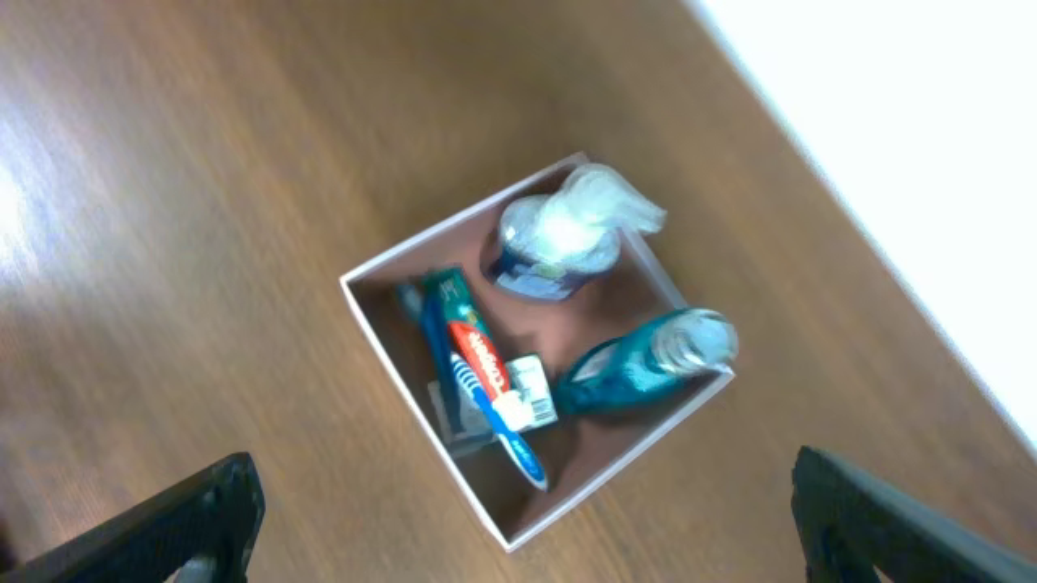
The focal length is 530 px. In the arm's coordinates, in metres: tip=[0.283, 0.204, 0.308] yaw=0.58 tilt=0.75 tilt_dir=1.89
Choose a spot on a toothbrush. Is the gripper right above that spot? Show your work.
Toothbrush: pixel (516, 447)
Spot straight below the gripper: (415, 453)
Offset right in the picture ≈ 0.064 m
Offset up in the picture ≈ 0.005 m
Picture right, in the arm's axes = (cos(yaw), sin(yaw)) = (cos(0.58), sin(0.58)) = (0.836, 0.548)
Picture up, in the arm's axes = (-sin(yaw), cos(yaw)) = (-0.548, 0.836)
Move = offset right * picture right + offset up * picture up = 0.064 * (0.836, 0.548) + 0.005 * (-0.548, 0.836) = (0.051, 0.039) m
New position = tip + move = (0.283, 0.204) + (0.051, 0.039) = (0.334, 0.243) m
Distance to move = sqrt(0.051^2 + 0.039^2) = 0.064 m
Lined up (within 0.02 m)? 0.064 >= 0.02, so no
